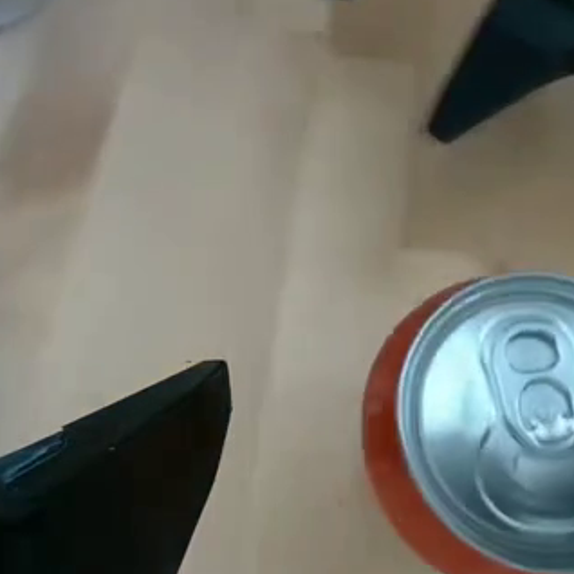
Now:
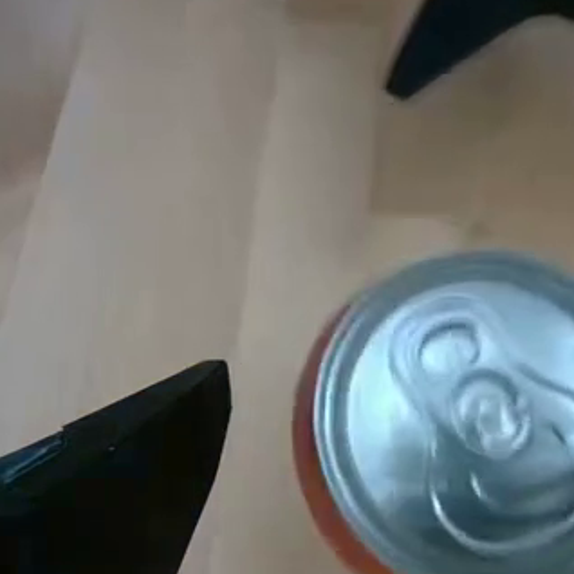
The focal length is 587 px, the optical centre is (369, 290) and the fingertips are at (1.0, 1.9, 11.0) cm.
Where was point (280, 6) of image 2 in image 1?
[323, 41]
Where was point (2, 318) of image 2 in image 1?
[43, 328]
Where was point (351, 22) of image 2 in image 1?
[389, 60]
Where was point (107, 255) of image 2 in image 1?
[148, 271]
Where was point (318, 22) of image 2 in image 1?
[359, 59]
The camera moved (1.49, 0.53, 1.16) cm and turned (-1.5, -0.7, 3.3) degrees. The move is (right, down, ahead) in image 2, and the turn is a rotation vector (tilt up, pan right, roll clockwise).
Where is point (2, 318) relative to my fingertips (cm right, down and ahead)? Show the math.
Match in image 1: (43, 328)
Lens distortion: small
Without the rotation = (43, 328) rotated by (1.5, 0.7, -3.3) degrees = (55, 331)
Shift in x = 55 − 2 = 53 px
Pixels from centre = 55 − 369 = -314 px
Depth = (focal length × move right − pixels from centre × move ahead) / shift = (587 × 1.49 − (-314) × 1.16) / 53 = (874.63 − (-364.24)) / 53 = 1238.87 / 53 = 23.4 cm
Right of the camera ≈ -14.8 cm
Down from the camera ≈ 1.1 cm
Offset = (right, down, depth) − fingertips = (-14.8, 1.1, 23.4) − (1.0, 1.9, 11.0) = (-15.8, -0.8, 12.4) cm
Is that point where the fingertips would close? no
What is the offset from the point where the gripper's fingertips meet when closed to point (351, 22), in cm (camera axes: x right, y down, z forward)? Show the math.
Match in image 1: (389, 60)
Lens distortion: small
Without the rotation = (389, 60) rotated by (1.5, 0.7, -3.3) degrees = (383, 41)
Shift in x = 383 − 351 = 32 px
Pixels from centre = 383 − 369 = 14 px
Depth = (focal length × move right − pixels from centre × move ahead) / shift = (587 × 1.49 − 14 × 1.16) / 32 = (874.63 − 16.24) / 32 = 858.39 / 32 = 26.8 cm
Right of the camera = (x − centre x) × depth / focal length = (351 − 369) × 26.8 / 587 = -0.8 cm
Down from the camera = (y − centre y) × depth / focal length = (22 − 290) × 26.8 / 587 = -12.2 cm
Offset = (right, down, depth) − fingertips = (-0.8, -12.2, 26.8) − (1.0, 1.9, 11.0) = (-1.8, -14.1, 15.8) cm
Is that point where the fingertips would close? no
